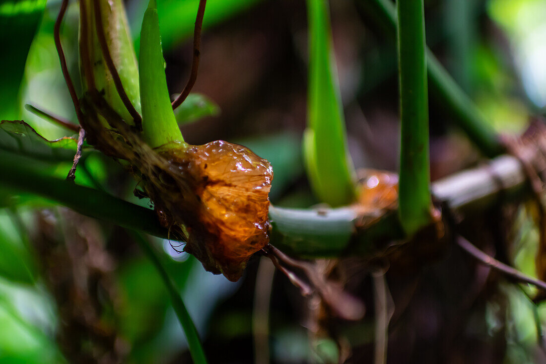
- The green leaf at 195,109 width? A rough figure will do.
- 1 cm or so.
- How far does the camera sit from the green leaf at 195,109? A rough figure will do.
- 17 cm, roughly.
